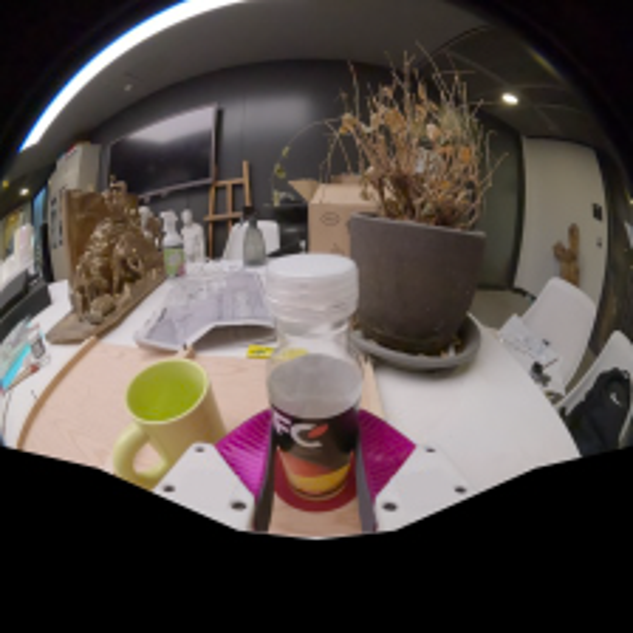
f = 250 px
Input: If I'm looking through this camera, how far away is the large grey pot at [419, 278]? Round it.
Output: Depth: 29 centimetres.
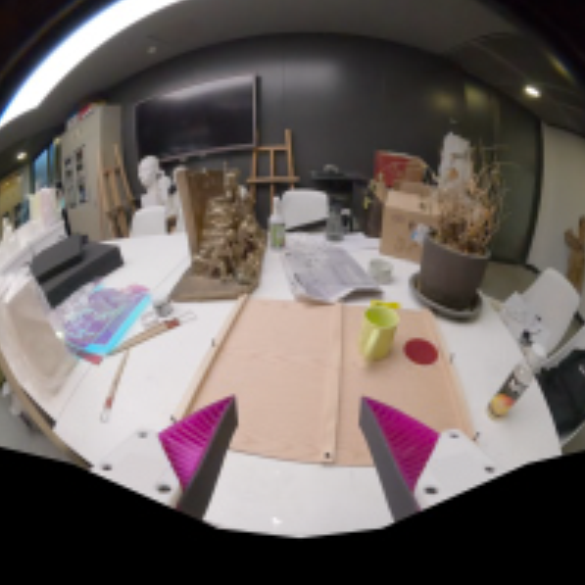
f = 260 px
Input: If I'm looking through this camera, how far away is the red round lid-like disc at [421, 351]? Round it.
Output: Depth: 55 centimetres.
